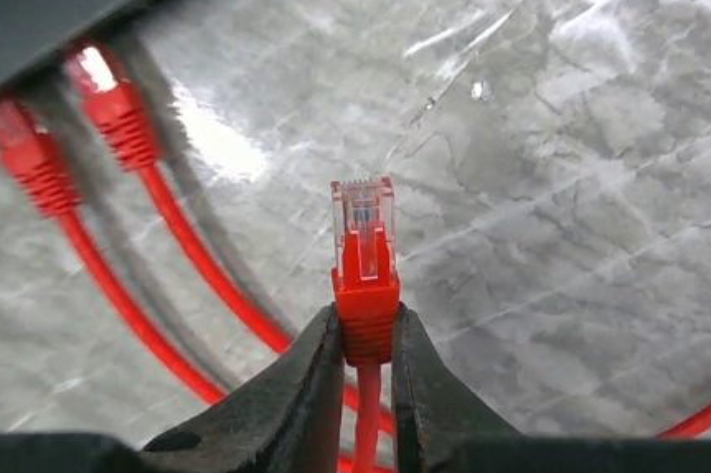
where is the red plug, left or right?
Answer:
left
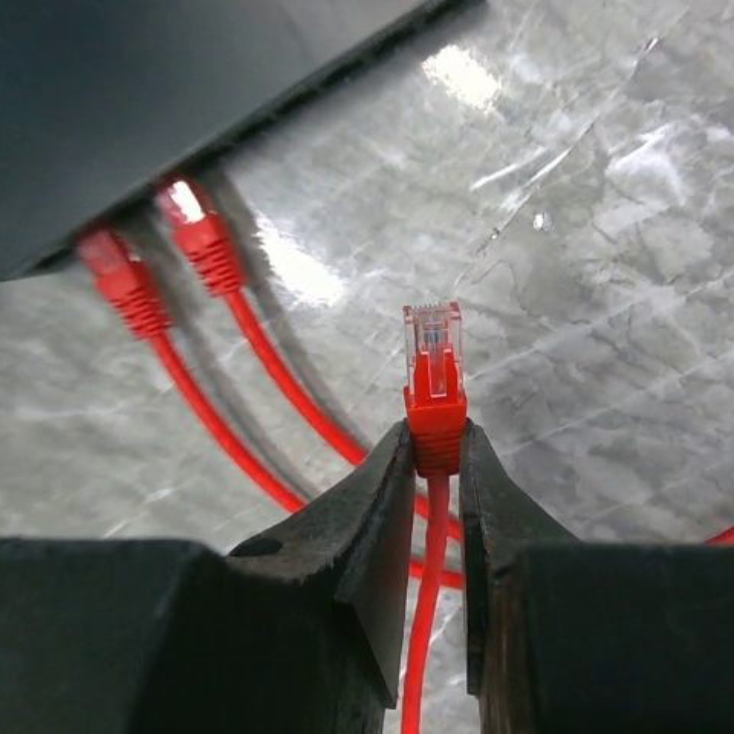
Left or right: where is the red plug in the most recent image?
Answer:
left
